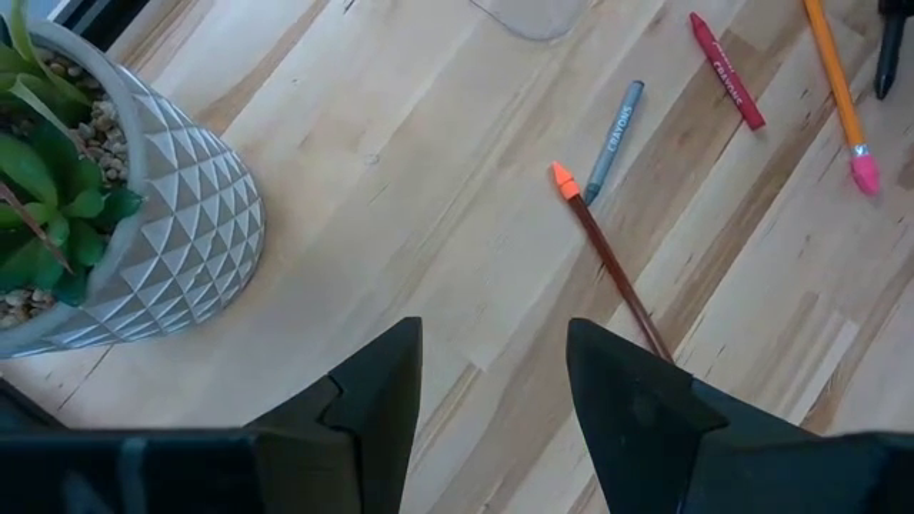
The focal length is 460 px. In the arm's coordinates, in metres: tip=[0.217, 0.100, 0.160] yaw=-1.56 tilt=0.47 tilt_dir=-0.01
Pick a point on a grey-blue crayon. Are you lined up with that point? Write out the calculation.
Grey-blue crayon: pixel (633, 94)
Where the gripper would land: (475, 327)
Gap right in the picture ≈ 0.102 m
Gap up in the picture ≈ 0.148 m
Picture right, in the arm's axes = (cos(yaw), sin(yaw)) = (cos(-1.56), sin(-1.56)) = (0.011, -1.000)
Picture up, in the arm's axes = (-sin(yaw), cos(yaw)) = (1.000, 0.011)
Move = gap right · picture right + gap up · picture up = 0.102 · (0.011, -1.000) + 0.148 · (1.000, 0.011) = (0.149, -0.100) m
New position = tip + move = (0.217, 0.100) + (0.149, -0.100) = (0.366, 0.000) m
Distance to move = √(0.149² + (-0.100)²) = 0.179 m
Lined up (within 0.02 m)? 0.179 ≥ 0.02, so no
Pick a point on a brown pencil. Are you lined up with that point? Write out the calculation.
Brown pencil: pixel (566, 183)
Where the gripper would land: (475, 327)
Gap right in the picture ≈ 0.056 m
Gap up in the picture ≈ 0.088 m
Picture right, in the arm's axes = (cos(yaw), sin(yaw)) = (cos(-1.56), sin(-1.56)) = (0.011, -1.000)
Picture up, in the arm's axes = (-sin(yaw), cos(yaw)) = (1.000, 0.011)
Move = gap right · picture right + gap up · picture up = 0.056 · (0.011, -1.000) + 0.088 · (1.000, 0.011) = (0.089, -0.055) m
New position = tip + move = (0.217, 0.100) + (0.089, -0.055) = (0.306, 0.045) m
Distance to move = √(0.089² + (-0.055)²) = 0.105 m
Lined up (within 0.02 m)? 0.105 ≥ 0.02, so no
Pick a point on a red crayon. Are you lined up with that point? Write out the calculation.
Red crayon: pixel (706, 37)
Where the gripper would land: (475, 327)
Gap right in the picture ≈ 0.152 m
Gap up in the picture ≈ 0.187 m
Picture right, in the arm's axes = (cos(yaw), sin(yaw)) = (cos(-1.56), sin(-1.56)) = (0.011, -1.000)
Picture up, in the arm's axes = (-sin(yaw), cos(yaw)) = (1.000, 0.011)
Move = gap right · picture right + gap up · picture up = 0.152 · (0.011, -1.000) + 0.187 · (1.000, 0.011) = (0.189, -0.150) m
New position = tip + move = (0.217, 0.100) + (0.189, -0.150) = (0.406, -0.050) m
Distance to move = √(0.189² + (-0.150)²) = 0.241 m
Lined up (within 0.02 m)? 0.241 ≥ 0.02, so no
